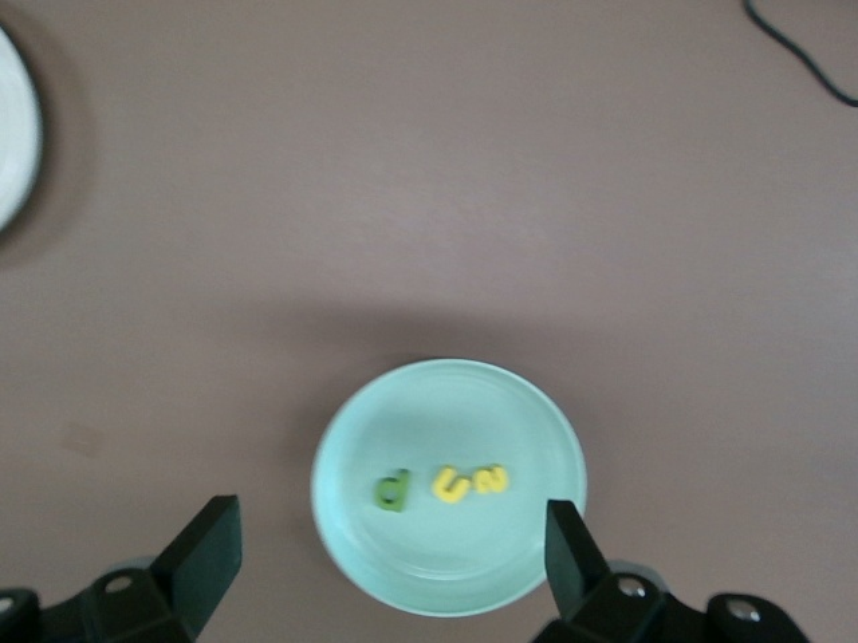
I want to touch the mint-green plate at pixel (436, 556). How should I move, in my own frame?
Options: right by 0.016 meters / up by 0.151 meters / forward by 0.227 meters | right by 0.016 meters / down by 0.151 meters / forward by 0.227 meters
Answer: right by 0.016 meters / down by 0.151 meters / forward by 0.227 meters
